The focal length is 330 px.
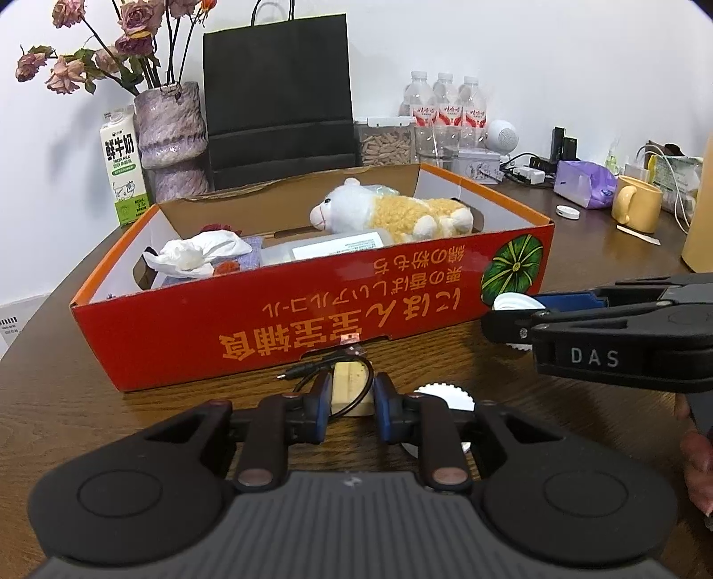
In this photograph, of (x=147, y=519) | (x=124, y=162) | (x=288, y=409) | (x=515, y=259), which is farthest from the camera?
(x=124, y=162)

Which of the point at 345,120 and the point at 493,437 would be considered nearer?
the point at 493,437

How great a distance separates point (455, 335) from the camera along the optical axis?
0.733 feet

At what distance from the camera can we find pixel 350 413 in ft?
0.537

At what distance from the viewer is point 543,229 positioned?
20.6 cm

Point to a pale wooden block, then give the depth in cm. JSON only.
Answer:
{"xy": [350, 388], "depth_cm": 16.8}

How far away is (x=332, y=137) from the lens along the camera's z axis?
533 mm

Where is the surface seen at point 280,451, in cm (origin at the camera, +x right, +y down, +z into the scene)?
(-1.6, 3.5, 6.8)

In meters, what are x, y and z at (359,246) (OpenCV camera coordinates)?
(0.004, -0.031, 0.200)

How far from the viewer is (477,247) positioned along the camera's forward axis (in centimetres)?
19.6

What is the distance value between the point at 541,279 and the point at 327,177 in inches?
10.19

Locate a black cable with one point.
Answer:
(321, 372)

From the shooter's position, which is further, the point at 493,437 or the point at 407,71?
the point at 407,71

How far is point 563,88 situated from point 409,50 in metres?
0.449

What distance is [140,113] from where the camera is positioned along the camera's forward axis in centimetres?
43.3

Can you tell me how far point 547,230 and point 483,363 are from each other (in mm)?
107

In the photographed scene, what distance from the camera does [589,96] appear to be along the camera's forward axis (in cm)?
63.6

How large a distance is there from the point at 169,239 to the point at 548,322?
0.352m

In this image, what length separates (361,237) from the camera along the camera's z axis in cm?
20.5
